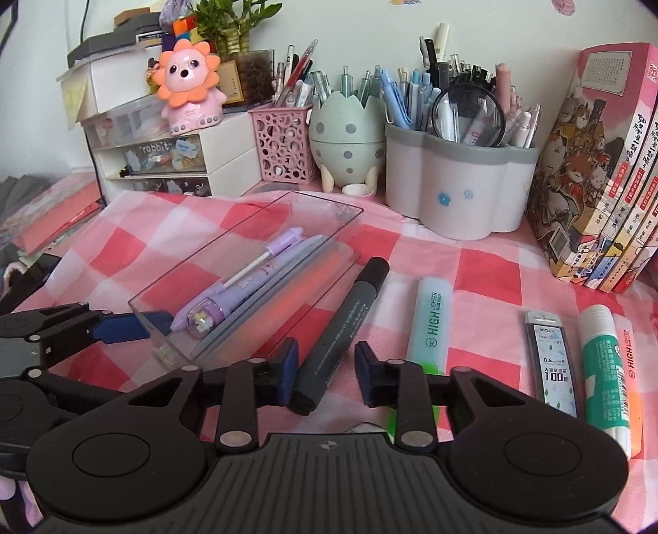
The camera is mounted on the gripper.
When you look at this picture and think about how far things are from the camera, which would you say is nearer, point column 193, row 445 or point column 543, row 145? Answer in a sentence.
In this photo, of point column 193, row 445 and point column 543, row 145, the one closer to the camera is point column 193, row 445.

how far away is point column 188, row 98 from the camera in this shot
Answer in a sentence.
The estimated depth of point column 188, row 98 from the camera is 25 cm.

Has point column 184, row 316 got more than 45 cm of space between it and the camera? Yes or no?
No

